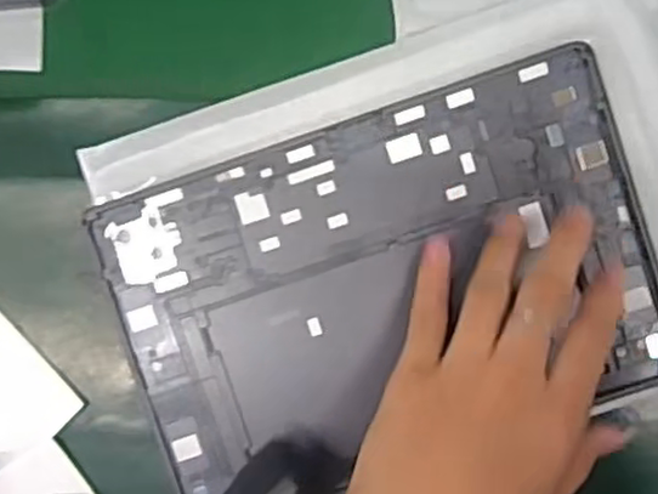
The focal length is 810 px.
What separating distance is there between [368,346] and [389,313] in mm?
19

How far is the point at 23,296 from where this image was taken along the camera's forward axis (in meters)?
0.391

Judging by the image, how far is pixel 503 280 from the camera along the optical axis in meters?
0.357

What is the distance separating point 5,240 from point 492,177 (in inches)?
9.35

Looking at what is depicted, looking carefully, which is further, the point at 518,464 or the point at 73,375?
the point at 73,375

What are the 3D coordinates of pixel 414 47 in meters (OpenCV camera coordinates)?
(0.041, -0.094, 0.409)

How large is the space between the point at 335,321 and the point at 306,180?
0.226 feet

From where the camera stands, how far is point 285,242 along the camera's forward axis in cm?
39.5

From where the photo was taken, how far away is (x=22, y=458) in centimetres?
38.2

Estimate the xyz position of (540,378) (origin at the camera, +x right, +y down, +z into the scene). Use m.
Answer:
(0.087, 0.055, 0.333)

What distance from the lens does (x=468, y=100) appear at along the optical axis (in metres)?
0.406

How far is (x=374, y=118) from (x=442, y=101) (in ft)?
0.112

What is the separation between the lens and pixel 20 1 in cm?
40.9

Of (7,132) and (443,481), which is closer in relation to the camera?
(443,481)

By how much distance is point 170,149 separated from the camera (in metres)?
0.395

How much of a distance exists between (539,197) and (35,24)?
259mm

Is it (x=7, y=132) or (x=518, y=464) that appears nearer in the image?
(x=518, y=464)

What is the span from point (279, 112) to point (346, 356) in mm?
121

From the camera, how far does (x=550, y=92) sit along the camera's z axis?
15.90 inches

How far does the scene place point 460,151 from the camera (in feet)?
1.323

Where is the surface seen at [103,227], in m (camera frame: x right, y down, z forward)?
(-0.108, -0.008, 0.388)
